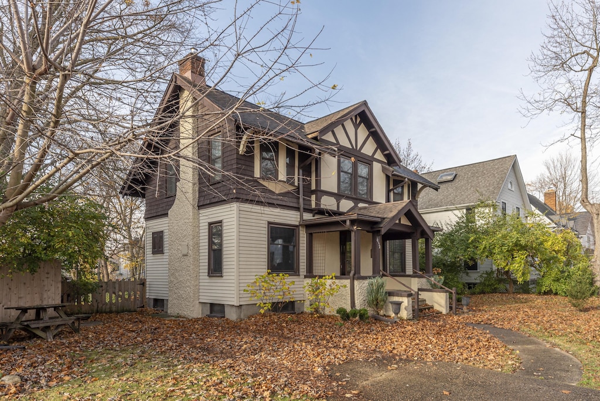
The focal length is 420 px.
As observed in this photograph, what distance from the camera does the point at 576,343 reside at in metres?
9.90

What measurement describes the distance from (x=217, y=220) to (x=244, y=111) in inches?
338

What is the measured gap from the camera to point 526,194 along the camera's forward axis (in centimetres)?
2962

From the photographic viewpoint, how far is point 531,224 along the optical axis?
21094mm

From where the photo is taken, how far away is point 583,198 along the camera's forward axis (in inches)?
797

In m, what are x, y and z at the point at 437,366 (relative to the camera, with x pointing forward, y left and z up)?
(7.62, -2.51, -3.01)

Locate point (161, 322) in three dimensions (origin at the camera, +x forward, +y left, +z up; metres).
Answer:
(12.62, 4.18, -3.67)

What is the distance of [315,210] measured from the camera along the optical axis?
49.8 feet

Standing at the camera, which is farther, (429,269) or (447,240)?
(447,240)

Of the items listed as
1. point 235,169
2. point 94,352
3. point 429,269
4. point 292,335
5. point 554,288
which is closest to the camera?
point 94,352

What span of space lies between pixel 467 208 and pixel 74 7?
2432cm

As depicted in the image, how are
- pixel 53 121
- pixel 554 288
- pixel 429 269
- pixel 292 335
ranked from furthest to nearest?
pixel 554 288
pixel 429 269
pixel 292 335
pixel 53 121

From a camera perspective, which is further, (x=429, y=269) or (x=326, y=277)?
(x=429, y=269)

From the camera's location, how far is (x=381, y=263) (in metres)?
18.2

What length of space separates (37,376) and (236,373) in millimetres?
2964

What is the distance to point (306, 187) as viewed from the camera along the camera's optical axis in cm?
1495

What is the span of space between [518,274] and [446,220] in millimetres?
7256

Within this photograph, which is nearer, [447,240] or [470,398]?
[470,398]

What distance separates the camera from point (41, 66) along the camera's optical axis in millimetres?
6801

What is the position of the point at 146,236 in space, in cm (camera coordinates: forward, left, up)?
(1755, 645, -151)

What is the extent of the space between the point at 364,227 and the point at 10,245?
9.80m

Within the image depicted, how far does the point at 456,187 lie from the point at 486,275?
652 cm

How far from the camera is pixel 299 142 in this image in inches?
252
